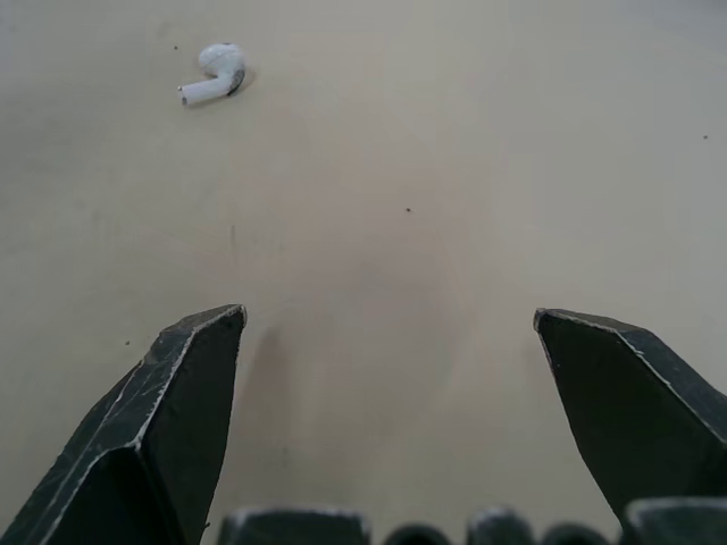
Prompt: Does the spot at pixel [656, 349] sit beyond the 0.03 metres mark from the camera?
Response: yes

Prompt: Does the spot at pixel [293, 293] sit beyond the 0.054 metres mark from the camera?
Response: yes

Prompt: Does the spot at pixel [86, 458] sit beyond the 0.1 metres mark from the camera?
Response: no

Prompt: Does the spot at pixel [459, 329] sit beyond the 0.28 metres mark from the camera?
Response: no

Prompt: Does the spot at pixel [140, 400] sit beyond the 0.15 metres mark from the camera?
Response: no

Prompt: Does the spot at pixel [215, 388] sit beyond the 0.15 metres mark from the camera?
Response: no

